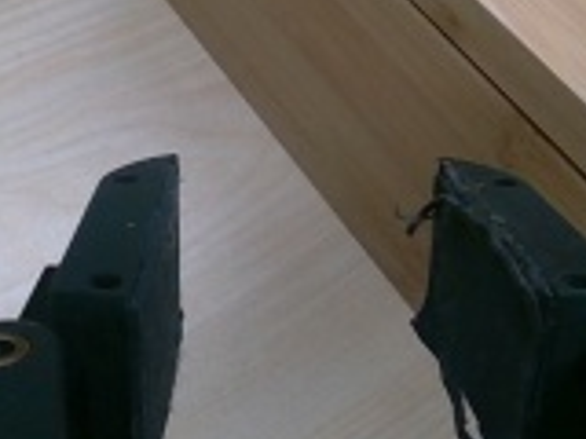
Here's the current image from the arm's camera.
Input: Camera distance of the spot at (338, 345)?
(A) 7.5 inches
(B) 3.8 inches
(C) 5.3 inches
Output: (A)
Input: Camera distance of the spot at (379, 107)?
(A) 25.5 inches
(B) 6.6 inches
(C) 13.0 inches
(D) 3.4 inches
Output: (B)
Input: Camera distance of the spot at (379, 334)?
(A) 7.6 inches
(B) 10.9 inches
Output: (A)
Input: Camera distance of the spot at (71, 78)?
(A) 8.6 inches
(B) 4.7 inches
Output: (A)
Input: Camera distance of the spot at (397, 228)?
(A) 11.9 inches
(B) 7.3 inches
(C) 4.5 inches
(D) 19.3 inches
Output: (B)
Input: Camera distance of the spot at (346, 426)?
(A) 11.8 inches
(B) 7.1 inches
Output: (B)
